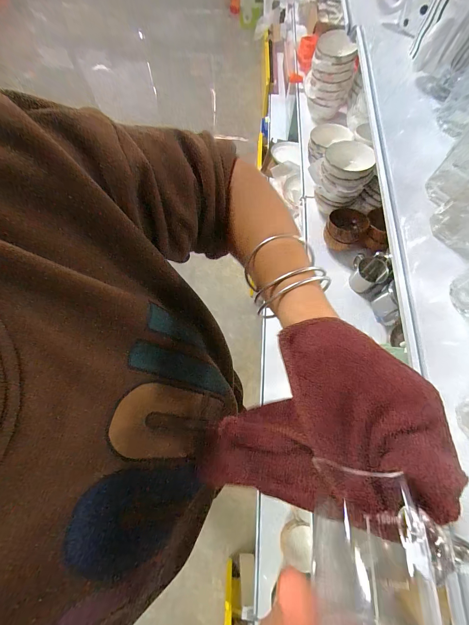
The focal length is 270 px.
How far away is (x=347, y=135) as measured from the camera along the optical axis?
2.502ft

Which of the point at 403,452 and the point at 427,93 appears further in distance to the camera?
the point at 427,93

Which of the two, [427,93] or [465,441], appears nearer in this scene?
[465,441]

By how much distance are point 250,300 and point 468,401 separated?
49.01 inches

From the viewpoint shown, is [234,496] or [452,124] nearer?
[452,124]

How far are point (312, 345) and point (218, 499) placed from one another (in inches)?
50.07

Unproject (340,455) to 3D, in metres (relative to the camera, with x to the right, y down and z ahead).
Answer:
(0.052, 0.070, 0.133)

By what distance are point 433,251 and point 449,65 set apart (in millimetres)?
285

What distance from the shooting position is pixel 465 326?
0.927ft

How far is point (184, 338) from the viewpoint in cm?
23.9

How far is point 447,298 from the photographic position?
0.957 feet

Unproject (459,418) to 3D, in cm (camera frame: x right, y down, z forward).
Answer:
(19.8, 9.3, 24.0)

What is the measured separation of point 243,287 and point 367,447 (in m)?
1.380

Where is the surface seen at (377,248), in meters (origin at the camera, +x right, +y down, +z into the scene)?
(0.368, -0.165, 0.701)

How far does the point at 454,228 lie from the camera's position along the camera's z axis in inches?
12.24

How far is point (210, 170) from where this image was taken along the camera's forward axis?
0.235 m

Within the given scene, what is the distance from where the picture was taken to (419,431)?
0.124 metres

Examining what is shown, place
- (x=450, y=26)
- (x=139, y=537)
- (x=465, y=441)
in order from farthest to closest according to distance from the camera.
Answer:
(x=450, y=26), (x=465, y=441), (x=139, y=537)

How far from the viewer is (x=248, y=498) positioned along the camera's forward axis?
113.7cm

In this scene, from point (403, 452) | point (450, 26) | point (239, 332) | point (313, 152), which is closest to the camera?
point (403, 452)

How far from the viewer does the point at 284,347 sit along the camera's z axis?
0.168 metres

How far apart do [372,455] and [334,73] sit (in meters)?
1.033

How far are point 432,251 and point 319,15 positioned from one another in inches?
48.14
